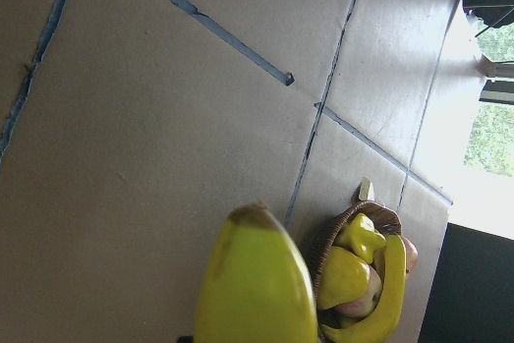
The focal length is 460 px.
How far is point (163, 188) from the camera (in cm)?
43.0
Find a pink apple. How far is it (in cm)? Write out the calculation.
Position in the image: (361, 307)
Opposite edges: (347, 316), (379, 278)
Apparent size = √((379 - 347)² + (316 - 278)²) = 50 px
Physical size ≈ 7.3 cm
Distance = focal length × physical size / apparent size = 460 × 7.3 / 50 = 67.2 cm
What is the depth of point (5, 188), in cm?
31.9
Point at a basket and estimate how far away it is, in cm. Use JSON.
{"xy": [385, 219], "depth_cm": 77.2}
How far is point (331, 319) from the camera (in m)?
0.681
